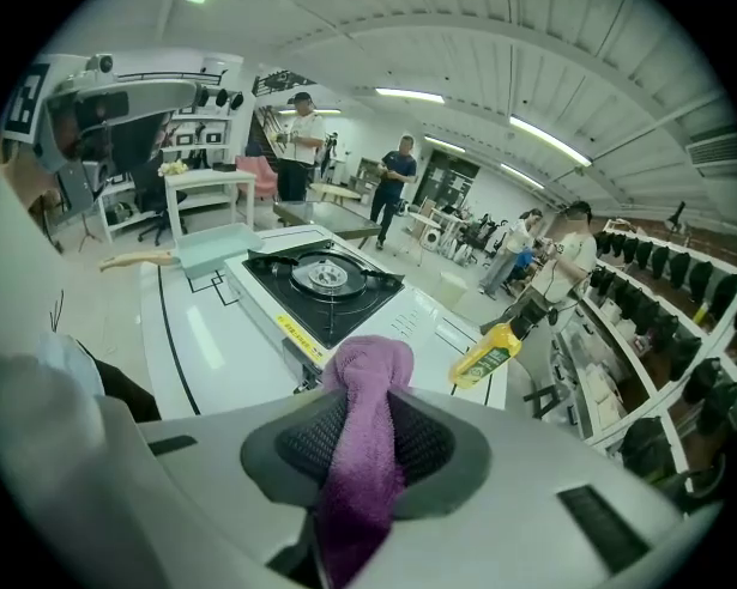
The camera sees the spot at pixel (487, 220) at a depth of 4.19 meters.
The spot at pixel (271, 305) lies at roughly 0.23 meters from the camera.
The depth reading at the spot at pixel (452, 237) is 3.59 meters.
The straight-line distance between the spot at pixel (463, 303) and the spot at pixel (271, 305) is 2.57 meters.
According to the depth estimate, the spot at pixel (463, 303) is 2.35 meters from the camera.
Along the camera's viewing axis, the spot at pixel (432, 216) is 3.62 meters out.
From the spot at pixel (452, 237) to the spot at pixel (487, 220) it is 1.70 meters.
